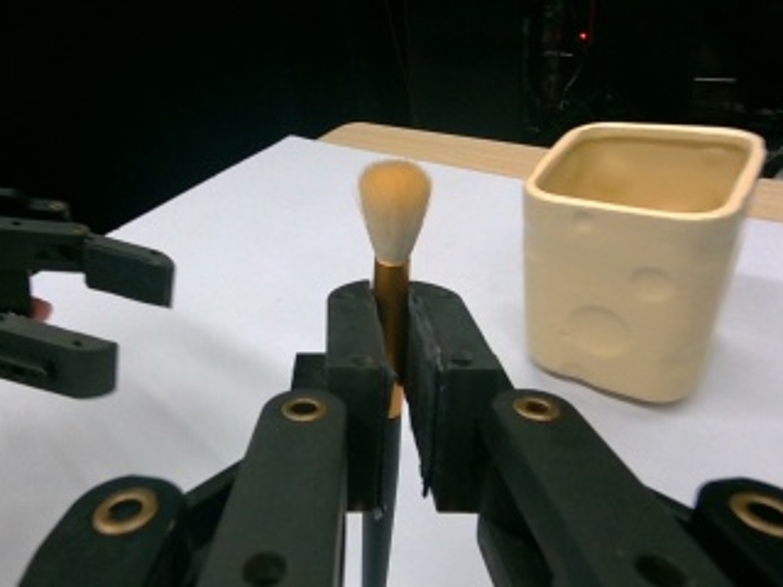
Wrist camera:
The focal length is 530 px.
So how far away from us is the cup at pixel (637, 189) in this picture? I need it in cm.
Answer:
approximately 27.1 centimeters
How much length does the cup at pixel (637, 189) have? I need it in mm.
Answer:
approximately 128 millimeters
